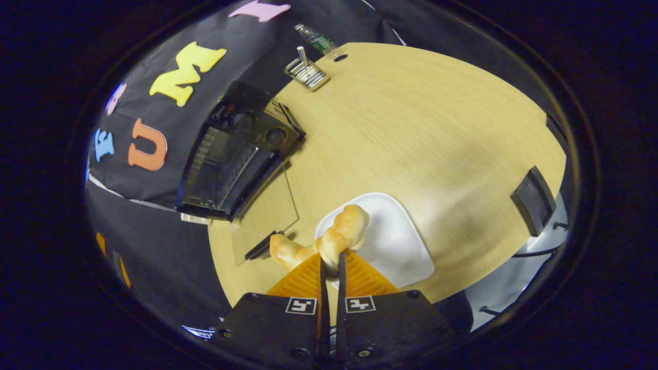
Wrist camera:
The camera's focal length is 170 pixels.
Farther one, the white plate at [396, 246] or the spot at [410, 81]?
The spot at [410, 81] is further away.
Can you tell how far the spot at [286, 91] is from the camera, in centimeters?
Roughly 47.5 centimeters from the viewpoint.
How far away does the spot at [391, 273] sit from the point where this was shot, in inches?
It's about 6.3 inches away.
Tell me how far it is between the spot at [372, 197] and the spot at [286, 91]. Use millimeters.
It's about 533 millimeters.
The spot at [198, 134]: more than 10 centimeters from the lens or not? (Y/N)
Y
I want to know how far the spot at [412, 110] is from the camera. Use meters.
Around 0.197 meters.
